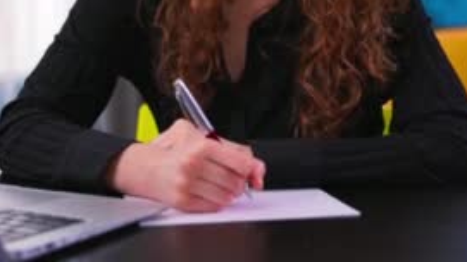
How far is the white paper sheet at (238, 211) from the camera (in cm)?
95.7
